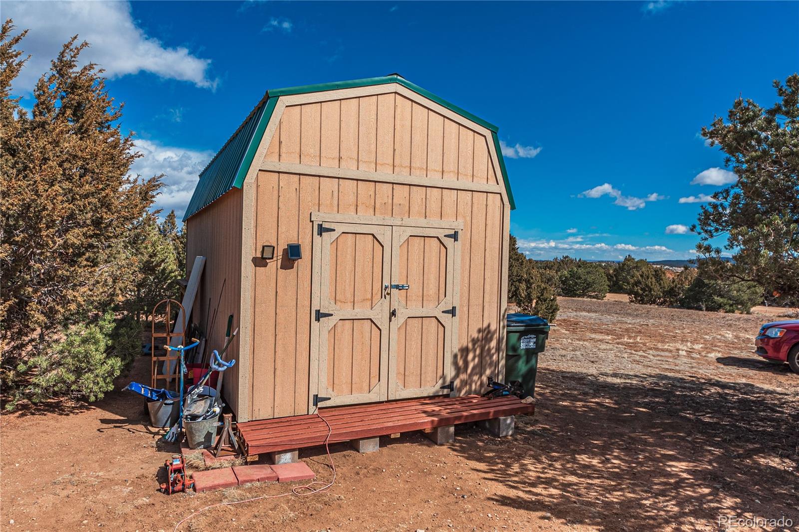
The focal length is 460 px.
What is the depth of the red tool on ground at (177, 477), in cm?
365.8
